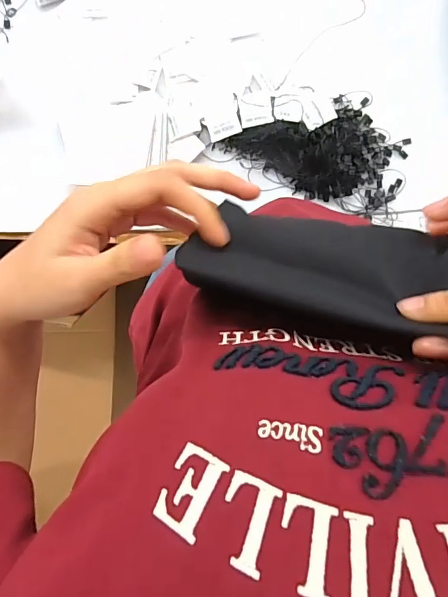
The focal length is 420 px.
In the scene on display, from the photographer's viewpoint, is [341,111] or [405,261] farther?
[341,111]

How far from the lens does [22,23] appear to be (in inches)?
18.89

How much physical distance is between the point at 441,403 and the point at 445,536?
0.170ft

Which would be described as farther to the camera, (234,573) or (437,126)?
(437,126)

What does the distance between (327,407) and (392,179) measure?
40.4 cm

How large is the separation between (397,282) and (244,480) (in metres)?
0.12

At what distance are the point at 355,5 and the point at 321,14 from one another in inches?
1.65

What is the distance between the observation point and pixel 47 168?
519 millimetres

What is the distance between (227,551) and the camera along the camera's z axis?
0.16 metres

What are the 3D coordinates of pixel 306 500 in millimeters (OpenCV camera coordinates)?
(30, 71, 172)

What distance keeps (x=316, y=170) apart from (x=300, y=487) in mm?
397

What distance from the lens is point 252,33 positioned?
1.563 ft

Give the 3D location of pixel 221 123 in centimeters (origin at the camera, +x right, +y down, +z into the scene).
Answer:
(-0.4, -21.7, 48.9)

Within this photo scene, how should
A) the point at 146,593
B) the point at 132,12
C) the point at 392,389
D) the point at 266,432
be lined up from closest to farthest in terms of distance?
1. the point at 146,593
2. the point at 266,432
3. the point at 392,389
4. the point at 132,12

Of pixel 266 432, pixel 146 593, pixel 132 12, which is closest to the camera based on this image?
pixel 146 593

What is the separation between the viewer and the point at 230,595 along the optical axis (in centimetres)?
15.8

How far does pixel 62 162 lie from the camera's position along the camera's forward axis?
0.52 m

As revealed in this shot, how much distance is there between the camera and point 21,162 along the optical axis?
522 millimetres

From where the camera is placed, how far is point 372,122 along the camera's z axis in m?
0.49

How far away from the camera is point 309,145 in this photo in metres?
0.48

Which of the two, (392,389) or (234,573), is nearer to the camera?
(234,573)

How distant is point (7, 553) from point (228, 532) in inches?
4.70

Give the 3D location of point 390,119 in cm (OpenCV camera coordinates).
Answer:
(20.3, -22.1, 49.1)
